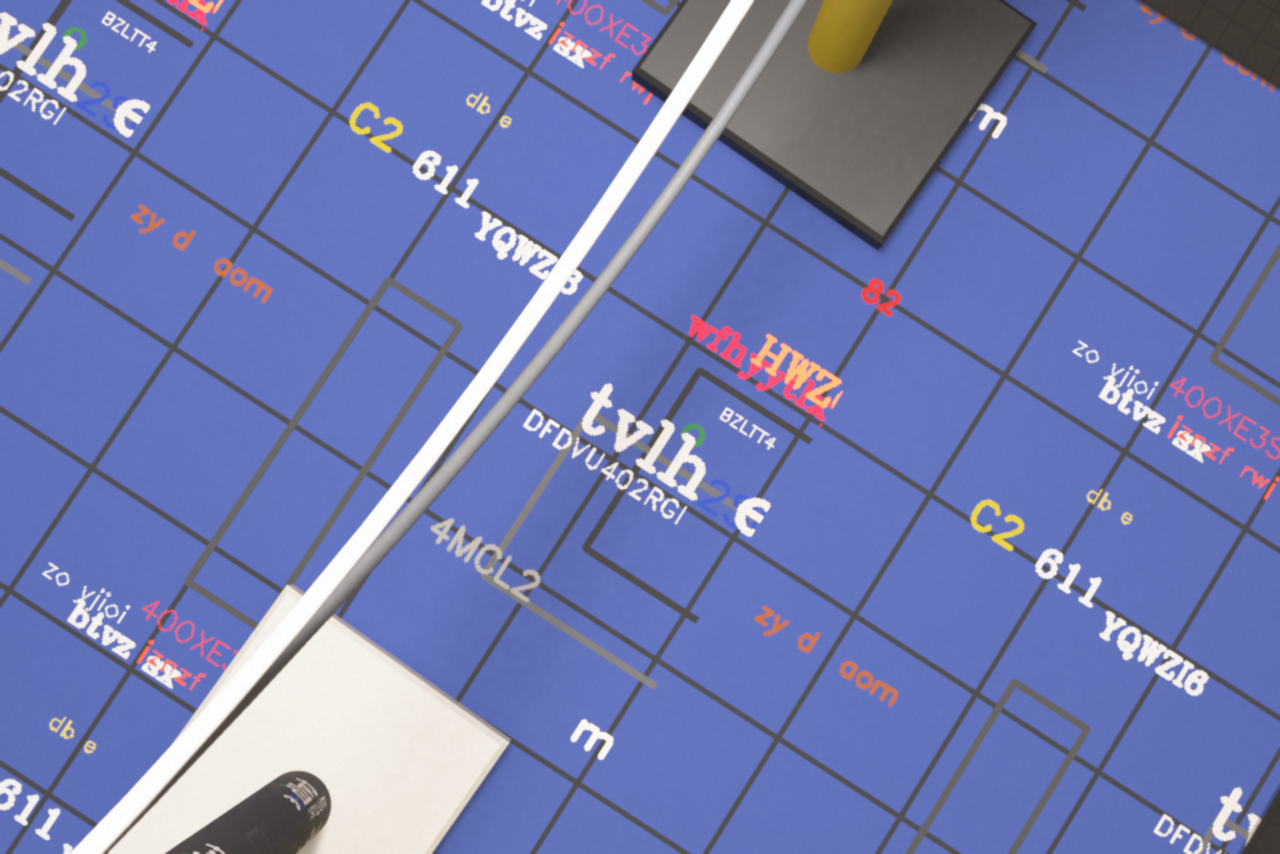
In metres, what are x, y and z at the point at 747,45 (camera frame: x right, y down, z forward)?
(0.038, -0.133, 0.576)

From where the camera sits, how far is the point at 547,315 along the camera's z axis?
0.58m

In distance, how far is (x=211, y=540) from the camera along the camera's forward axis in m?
0.57

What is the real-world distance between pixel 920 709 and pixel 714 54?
1.114 ft

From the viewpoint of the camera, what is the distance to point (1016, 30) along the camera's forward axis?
579mm

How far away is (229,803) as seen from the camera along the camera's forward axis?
550mm

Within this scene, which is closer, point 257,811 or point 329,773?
point 257,811

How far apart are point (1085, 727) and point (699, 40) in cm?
27.5

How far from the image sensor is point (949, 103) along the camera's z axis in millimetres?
576

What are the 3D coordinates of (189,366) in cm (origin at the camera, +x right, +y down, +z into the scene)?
(-15.8, -2.1, 57.7)

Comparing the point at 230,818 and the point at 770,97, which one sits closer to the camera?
the point at 230,818

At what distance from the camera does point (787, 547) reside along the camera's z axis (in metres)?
0.58

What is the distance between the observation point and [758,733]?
0.57 m

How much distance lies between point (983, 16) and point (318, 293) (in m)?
0.25

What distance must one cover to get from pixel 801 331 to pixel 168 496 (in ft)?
0.75

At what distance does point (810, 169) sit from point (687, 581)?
0.15 meters

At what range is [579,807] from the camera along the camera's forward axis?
56.8 centimetres

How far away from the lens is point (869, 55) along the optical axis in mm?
576

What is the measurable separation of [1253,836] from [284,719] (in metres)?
0.97

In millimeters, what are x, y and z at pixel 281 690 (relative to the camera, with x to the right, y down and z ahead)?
(-121, 89, 554)
